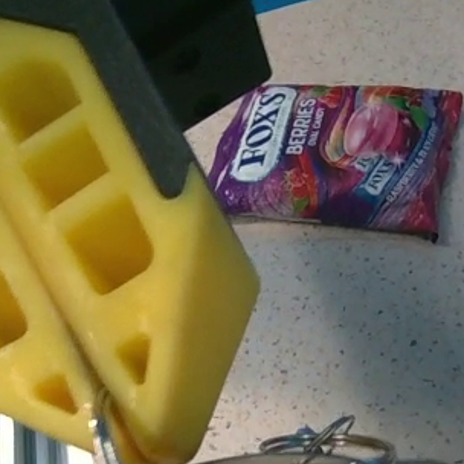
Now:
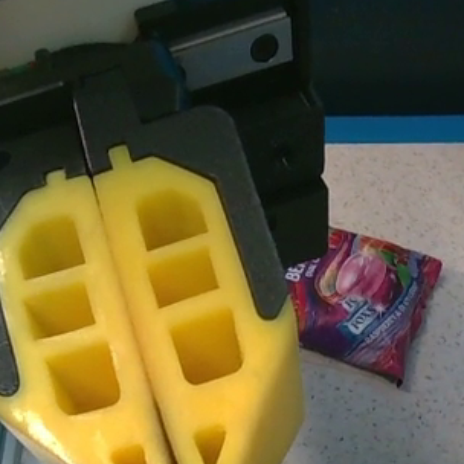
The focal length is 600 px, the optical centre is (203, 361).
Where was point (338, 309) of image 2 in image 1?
[350, 172]
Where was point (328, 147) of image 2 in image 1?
[312, 3]
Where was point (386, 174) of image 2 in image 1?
[384, 15]
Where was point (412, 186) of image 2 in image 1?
[416, 20]
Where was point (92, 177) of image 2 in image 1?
moved
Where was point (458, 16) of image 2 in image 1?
out of view
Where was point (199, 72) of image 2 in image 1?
out of view
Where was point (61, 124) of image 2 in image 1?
moved
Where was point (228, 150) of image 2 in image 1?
moved
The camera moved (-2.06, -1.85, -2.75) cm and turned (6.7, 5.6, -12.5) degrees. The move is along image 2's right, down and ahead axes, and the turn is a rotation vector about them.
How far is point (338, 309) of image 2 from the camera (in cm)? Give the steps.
Same point in image 1: (350, 172)
Lens distortion: small
Without the rotation = (350, 172) rotated by (-6.7, -5.6, 12.5) degrees = (315, 277)
Shift in y = 277 - 309 = -32 px
Pixels from centre = 277 - 361 = -84 px
Depth = (focal length * move down - pixels from centre * move ahead) / shift = (600 * (-1.85) - (-84) * (-2.75)) / (-32) = (-1110 - 231) / (-32) = -1341 / (-32) = 41.9 cm
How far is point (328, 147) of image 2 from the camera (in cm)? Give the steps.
Same point in image 1: (312, 3)
Lens distortion: too large to triangulate
Depth by eye ~ 61.4 cm
